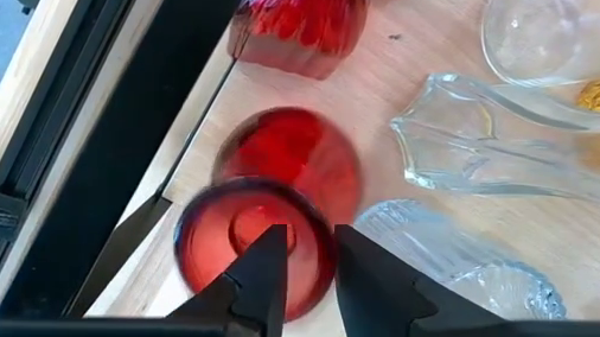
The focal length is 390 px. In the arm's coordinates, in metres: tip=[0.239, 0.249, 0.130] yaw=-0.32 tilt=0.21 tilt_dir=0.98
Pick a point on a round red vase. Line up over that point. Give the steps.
Round red vase: at (266, 218)
Spot straight below the gripper: (289, 184)
Error right in the picture ≈ -0.014 m
Error up in the picture ≈ 0.008 m, after correcting for the viewing angle (in raw pixels, the point is below the landing spot)
Picture right, in the arm's axes = (cos(yaw), sin(yaw)) = (cos(-0.32), sin(-0.32)) = (0.949, -0.315)
Picture up, in the arm's axes = (-sin(yaw), cos(yaw)) = (0.315, 0.949)
Move = error right × picture right + error up × picture up = -0.014 × (0.949, -0.315) + 0.008 × (0.315, 0.949) = (-0.011, 0.012) m
Target = tip + move = (0.239, 0.249) + (-0.011, 0.012) = (0.228, 0.261) m
Length of the move = √((-0.011)² + 0.012²) = 0.016 m
Lined up before moving (within 0.02 m)? 0.016 < 0.02, so yes
